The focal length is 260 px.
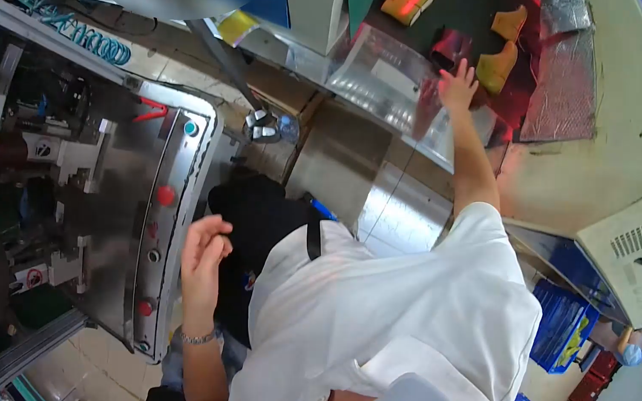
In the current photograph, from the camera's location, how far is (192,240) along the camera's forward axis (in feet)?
1.011

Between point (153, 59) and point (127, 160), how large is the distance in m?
1.293

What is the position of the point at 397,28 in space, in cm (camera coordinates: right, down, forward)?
(22.2, -50.0, 62.2)

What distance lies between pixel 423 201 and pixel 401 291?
1.323 meters

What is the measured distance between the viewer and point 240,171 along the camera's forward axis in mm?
1106

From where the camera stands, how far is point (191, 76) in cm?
128.4

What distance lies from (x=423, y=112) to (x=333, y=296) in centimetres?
60.9

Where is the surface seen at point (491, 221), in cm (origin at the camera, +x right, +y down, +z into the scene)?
(22.1, 3.0, 29.0)

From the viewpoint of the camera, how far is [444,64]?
0.583 metres

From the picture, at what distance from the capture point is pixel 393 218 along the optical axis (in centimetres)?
146.8

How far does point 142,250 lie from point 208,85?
112.9 cm

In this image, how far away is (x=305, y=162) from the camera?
1.286 metres

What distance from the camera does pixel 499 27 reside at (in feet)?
2.047

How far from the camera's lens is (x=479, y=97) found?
0.627 metres

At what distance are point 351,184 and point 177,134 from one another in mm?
1043

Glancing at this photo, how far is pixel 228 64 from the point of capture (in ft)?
2.282

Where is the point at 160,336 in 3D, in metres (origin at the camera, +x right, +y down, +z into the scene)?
(-0.404, 0.347, 0.504)
